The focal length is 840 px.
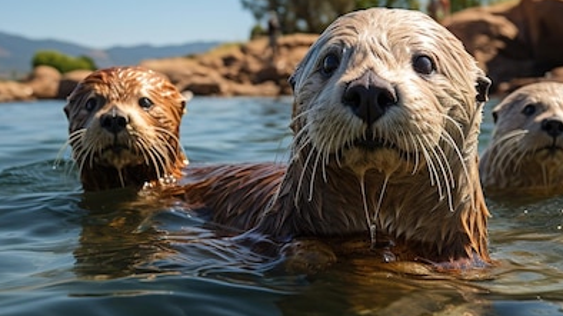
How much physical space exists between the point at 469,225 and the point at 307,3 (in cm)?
5930

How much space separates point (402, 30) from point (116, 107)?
8.98ft

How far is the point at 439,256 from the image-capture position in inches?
153

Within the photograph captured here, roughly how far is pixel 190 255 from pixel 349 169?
3.46 feet

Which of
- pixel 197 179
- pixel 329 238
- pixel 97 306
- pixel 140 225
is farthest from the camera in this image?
pixel 197 179

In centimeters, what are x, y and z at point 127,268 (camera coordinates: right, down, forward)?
(-72, 52, 401)

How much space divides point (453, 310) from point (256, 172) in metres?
2.48

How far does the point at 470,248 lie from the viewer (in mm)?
3971

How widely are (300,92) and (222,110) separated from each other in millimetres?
17346

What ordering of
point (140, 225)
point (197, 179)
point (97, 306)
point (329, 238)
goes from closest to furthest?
point (97, 306), point (329, 238), point (140, 225), point (197, 179)

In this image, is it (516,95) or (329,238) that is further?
(516,95)

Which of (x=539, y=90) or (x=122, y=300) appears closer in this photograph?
(x=122, y=300)

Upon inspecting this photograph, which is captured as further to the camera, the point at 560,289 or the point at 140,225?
the point at 140,225

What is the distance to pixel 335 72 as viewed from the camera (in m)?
3.69

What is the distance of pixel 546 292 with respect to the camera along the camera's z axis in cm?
349

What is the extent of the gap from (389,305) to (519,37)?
2616 centimetres

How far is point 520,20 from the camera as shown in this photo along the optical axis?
28436mm

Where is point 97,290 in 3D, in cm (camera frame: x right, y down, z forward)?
(-74, 54, 346)

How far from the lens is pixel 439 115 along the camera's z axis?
3.54 metres

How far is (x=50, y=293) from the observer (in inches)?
135

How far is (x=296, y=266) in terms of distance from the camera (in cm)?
366

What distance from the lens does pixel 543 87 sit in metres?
7.30

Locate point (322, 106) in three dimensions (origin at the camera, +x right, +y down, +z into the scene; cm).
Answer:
(16, -21, 337)
